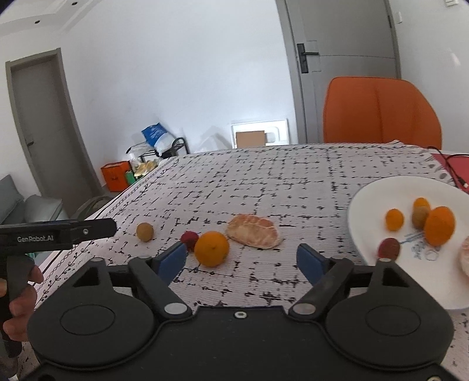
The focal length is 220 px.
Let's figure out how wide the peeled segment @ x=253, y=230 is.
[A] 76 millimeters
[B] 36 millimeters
B
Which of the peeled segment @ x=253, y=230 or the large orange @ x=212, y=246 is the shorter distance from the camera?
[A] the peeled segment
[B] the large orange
B
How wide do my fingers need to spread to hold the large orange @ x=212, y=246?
35 millimeters
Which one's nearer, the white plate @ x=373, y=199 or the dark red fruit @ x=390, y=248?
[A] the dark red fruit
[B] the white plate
A
